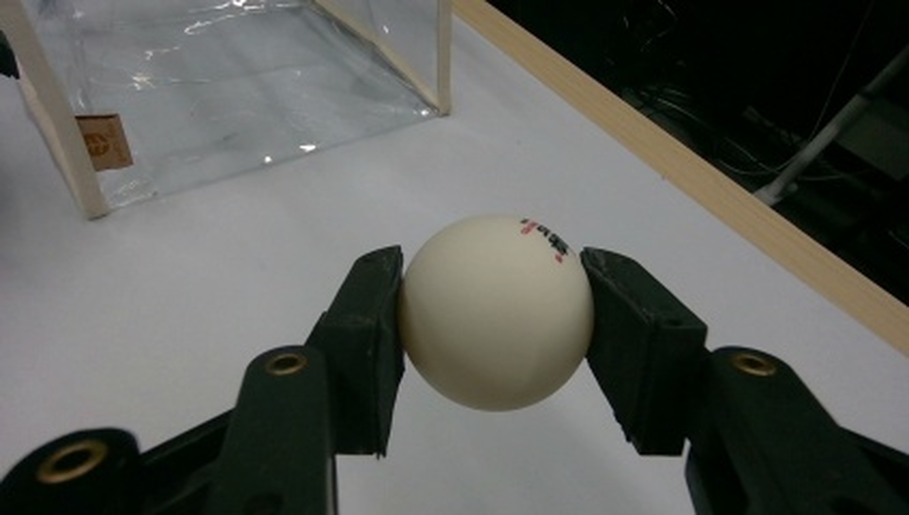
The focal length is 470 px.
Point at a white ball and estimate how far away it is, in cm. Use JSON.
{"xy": [494, 312], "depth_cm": 8.1}
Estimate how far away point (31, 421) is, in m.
0.185
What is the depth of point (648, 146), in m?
0.431
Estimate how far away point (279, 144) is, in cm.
31.5
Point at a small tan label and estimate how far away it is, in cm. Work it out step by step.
Location: (97, 142)
Endpoints: (97, 116), (114, 167)
Size in pixels = sqrt((114 - 97)^2 + (167 - 116)^2) = 54 px
Real size ≈ 2.8 cm
Depth = focal length * real size / size in pixels = 470 * 2.8 / 54 = 24.4 cm
